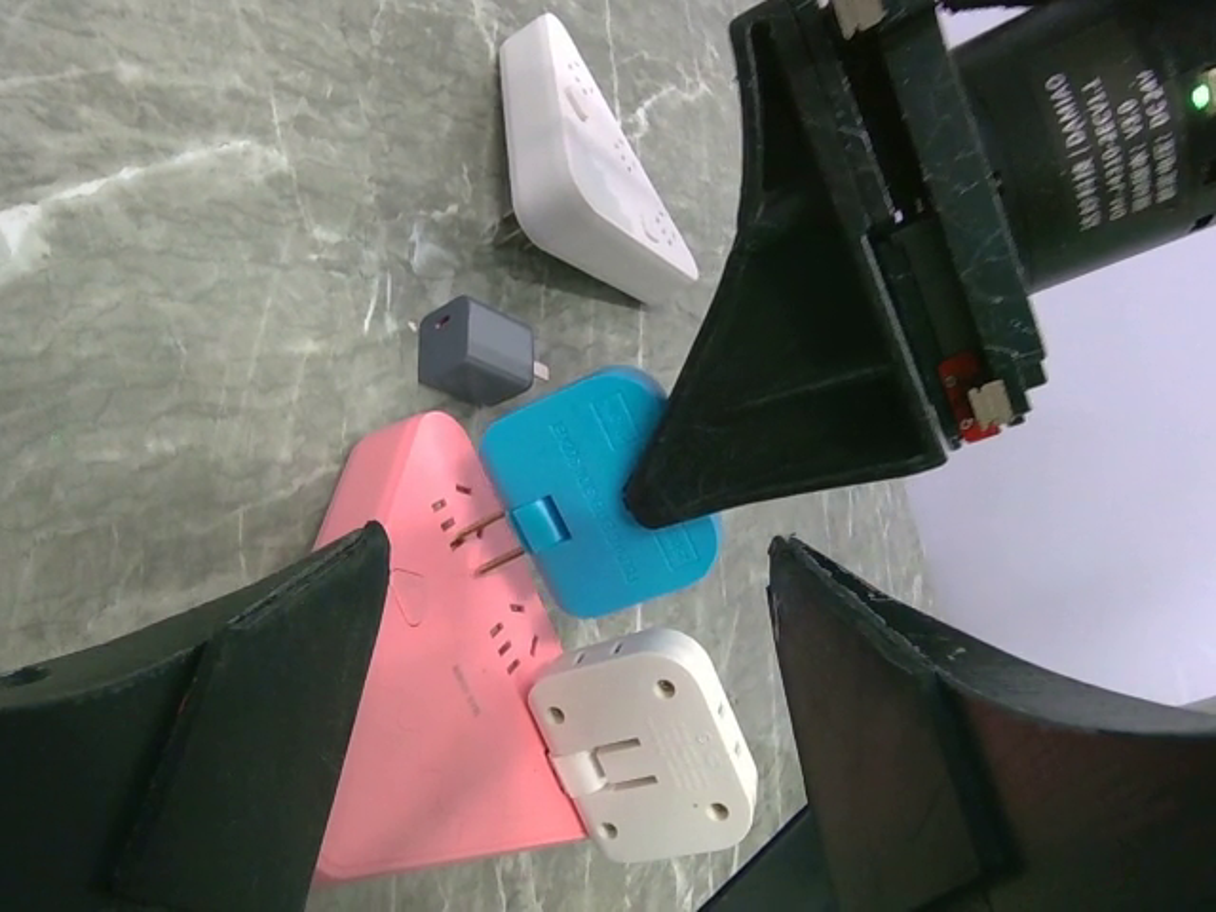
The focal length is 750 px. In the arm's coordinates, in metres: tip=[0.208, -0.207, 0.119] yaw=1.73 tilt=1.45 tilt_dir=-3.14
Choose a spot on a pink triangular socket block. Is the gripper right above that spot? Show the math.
Pink triangular socket block: at (449, 779)
Spot straight below the gripper: (282, 631)
Error right in the image ≈ 0.030 m
Error up in the image ≈ -0.038 m
Image right, in the arm's axes = (cos(yaw), sin(yaw)) = (cos(1.73), sin(1.73)) = (-0.159, 0.987)
Image up, in the arm's axes = (-sin(yaw), cos(yaw)) = (-0.987, -0.159)
Move = error right × image right + error up × image up = 0.030 × (-0.159, 0.987) + (-0.038) × (-0.987, -0.159) = (0.033, 0.036) m
Target = tip + move = (0.208, -0.207) + (0.033, 0.036) = (0.241, -0.171) m
Distance to move = √(0.033² + 0.036²) = 0.049 m
Lined up (within 0.02 m)? 0.049 ≥ 0.02, so no
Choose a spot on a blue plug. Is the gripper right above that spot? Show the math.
Blue plug: at (559, 456)
Spot straight below the gripper: (282, 631)
Error right in the image ≈ 0.027 m
Error up in the image ≈ 0.043 m
Image right, in the arm's axes = (cos(yaw), sin(yaw)) = (cos(1.73), sin(1.73)) = (-0.159, 0.987)
Image up, in the arm's axes = (-sin(yaw), cos(yaw)) = (-0.987, -0.159)
Move = error right × image right + error up × image up = 0.027 × (-0.159, 0.987) + 0.043 × (-0.987, -0.159) = (-0.047, 0.020) m
Target = tip + move = (0.208, -0.207) + (-0.047, 0.020) = (0.161, -0.187) m
Distance to move = √((-0.047)² + 0.020²) = 0.051 m
Lined up (within 0.02 m)? 0.051 ≥ 0.02, so no
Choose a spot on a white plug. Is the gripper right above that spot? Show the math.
White plug: at (652, 760)
Spot straight below the gripper: (282, 631)
Error right in the image ≈ 0.081 m
Error up in the image ≈ -0.030 m
Image right, in the arm's axes = (cos(yaw), sin(yaw)) = (cos(1.73), sin(1.73)) = (-0.159, 0.987)
Image up, in the arm's axes = (-sin(yaw), cos(yaw)) = (-0.987, -0.159)
Move = error right × image right + error up × image up = 0.081 × (-0.159, 0.987) + (-0.030) × (-0.987, -0.159) = (0.017, 0.085) m
Target = tip + move = (0.208, -0.207) + (0.017, 0.085) = (0.225, -0.122) m
Distance to move = √(0.017² + 0.085²) = 0.087 m
Lined up (within 0.02 m)? 0.087 ≥ 0.02, so no
